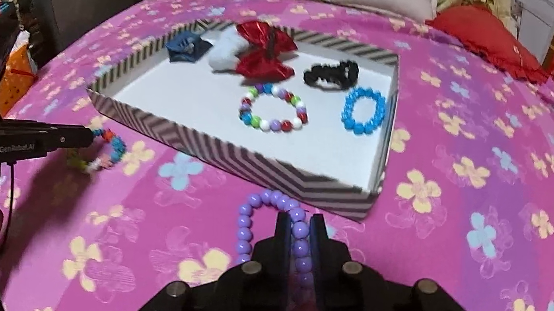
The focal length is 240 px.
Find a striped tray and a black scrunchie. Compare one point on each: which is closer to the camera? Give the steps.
Striped tray: pixel (267, 164), depth: about 14.8 cm
Black scrunchie: pixel (331, 74), depth: about 25.0 cm
Compare the depths: 14.8 < 25.0
Closer: striped tray
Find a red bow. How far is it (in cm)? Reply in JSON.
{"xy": [265, 55], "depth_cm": 26.0}
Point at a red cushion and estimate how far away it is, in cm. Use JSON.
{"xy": [490, 41], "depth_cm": 44.3}
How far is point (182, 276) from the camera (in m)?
0.126
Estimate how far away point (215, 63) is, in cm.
26.7
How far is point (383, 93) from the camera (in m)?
0.267
